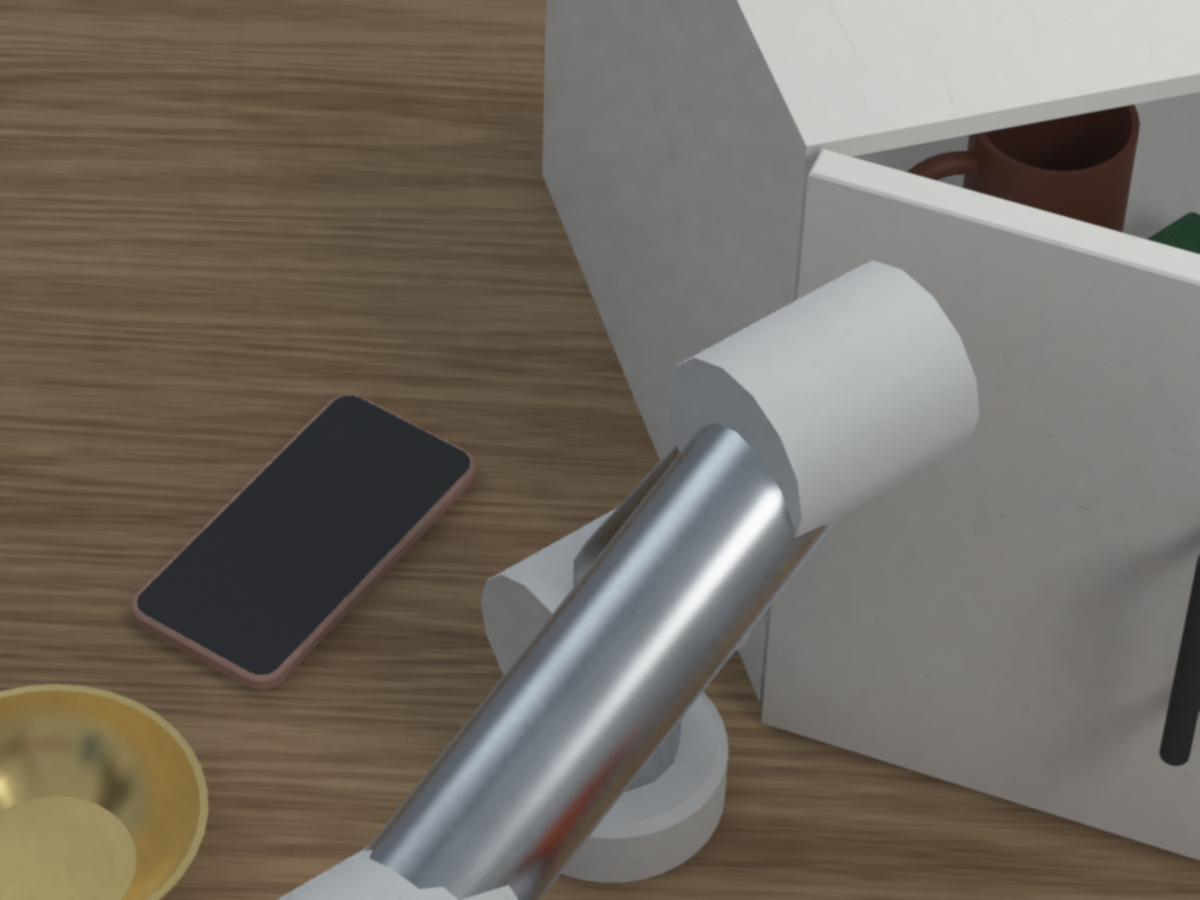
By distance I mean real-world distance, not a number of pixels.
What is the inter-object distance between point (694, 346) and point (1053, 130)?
232 millimetres

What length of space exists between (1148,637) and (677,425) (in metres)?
0.25

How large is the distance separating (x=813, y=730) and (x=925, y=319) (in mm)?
336

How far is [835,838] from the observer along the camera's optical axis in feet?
5.17

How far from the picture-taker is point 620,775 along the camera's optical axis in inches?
50.43

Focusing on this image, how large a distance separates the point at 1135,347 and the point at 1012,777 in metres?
0.24

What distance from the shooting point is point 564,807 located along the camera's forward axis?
4.167ft

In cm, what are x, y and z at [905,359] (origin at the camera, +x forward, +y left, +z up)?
(129.4, -9.5, 2.8)

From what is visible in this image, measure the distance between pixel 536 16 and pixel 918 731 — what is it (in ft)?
1.51

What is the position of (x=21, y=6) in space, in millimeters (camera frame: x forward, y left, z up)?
(1887, 262, 201)

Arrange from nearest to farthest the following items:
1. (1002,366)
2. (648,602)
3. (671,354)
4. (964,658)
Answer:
(648,602) < (1002,366) < (964,658) < (671,354)

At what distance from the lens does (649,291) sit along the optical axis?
166.7 centimetres

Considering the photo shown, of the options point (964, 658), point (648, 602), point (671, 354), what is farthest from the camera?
point (671, 354)

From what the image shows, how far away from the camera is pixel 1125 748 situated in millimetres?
1541

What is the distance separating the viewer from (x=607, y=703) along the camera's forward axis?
1272 millimetres

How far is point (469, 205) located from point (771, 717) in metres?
0.32

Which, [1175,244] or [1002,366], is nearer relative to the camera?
[1002,366]

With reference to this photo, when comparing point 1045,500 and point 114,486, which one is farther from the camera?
point 114,486

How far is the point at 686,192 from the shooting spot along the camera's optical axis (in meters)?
1.58

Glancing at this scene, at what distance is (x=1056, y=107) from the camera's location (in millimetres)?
1427

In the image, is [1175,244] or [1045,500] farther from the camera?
[1175,244]

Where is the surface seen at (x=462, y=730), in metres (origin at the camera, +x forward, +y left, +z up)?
(1.290, 0.043, -0.087)

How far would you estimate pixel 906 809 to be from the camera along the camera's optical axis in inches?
62.47
